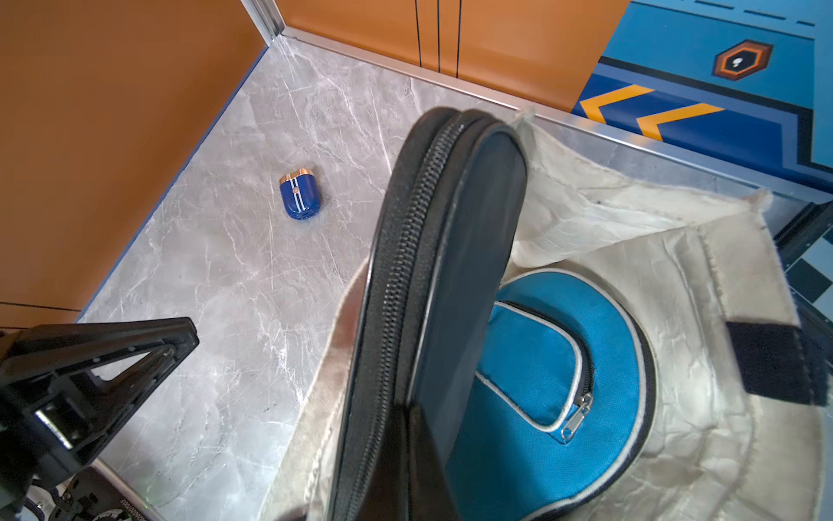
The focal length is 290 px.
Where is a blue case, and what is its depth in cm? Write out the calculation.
Position in the image: (299, 187)
Edges: (293, 172), (308, 217)
Span in pixels = √((308 - 293)² + (217 - 172)²) = 47 px
Real span ≈ 6.9 cm
Distance = focal length × real span / span in pixels = 290 × 6.9 / 47 = 42.6 cm
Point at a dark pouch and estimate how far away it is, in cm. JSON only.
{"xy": [403, 407], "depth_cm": 9.0}
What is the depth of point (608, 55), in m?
0.392
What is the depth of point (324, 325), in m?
0.417
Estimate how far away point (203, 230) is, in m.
0.488
